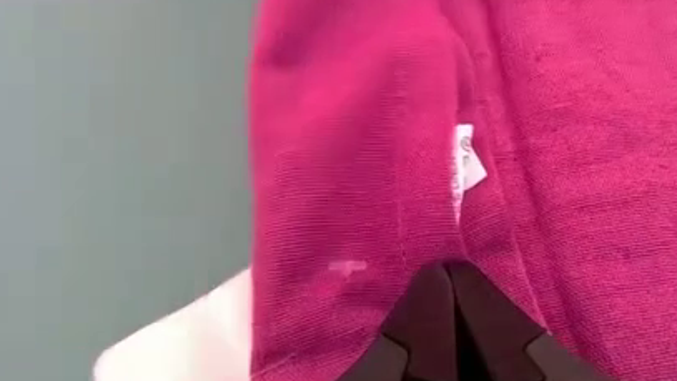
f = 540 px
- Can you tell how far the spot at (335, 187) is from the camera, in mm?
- ~116 millimetres.
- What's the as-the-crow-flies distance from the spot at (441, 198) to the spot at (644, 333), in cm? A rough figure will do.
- ~5 centimetres.
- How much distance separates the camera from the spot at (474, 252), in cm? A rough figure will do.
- ~12 centimetres.
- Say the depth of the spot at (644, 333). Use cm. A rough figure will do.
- ~11 centimetres.
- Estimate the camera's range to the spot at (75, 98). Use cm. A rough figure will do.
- ~16 centimetres.
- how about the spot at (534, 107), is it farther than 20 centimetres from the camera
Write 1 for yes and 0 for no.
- 0
